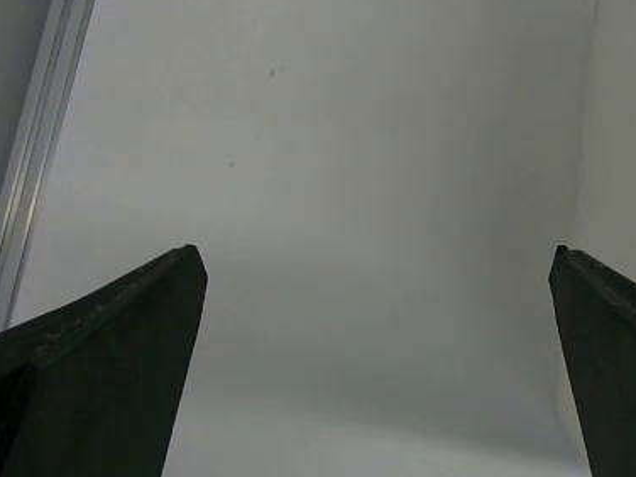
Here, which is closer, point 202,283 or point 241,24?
point 202,283

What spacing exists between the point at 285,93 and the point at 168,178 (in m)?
0.093

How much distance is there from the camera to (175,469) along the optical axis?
0.424m

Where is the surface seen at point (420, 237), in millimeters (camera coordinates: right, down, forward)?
(63, -1, 403)

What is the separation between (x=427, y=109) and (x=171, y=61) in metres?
0.174

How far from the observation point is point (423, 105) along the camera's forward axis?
409mm

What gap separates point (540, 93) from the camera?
15.47 inches

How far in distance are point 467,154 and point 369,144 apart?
2.43 inches

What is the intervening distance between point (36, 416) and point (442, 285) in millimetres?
326

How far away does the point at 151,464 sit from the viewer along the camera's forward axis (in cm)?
13.0

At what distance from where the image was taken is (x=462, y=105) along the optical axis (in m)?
0.403

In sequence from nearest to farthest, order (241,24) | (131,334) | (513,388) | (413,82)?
1. (131,334)
2. (513,388)
3. (413,82)
4. (241,24)

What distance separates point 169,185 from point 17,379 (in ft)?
1.187

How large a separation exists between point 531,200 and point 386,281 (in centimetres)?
10.1

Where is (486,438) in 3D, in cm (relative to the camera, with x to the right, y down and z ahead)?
(9.8, 11.6, 38.5)

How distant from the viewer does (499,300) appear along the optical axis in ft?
1.277

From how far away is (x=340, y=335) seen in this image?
16.08 inches

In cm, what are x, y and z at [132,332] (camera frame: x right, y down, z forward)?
(-3.1, 1.6, 12.0)

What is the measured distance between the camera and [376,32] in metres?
0.419

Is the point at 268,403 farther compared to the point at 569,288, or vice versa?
the point at 268,403

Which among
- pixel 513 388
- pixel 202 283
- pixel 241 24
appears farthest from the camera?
pixel 241 24

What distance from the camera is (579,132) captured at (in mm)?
385
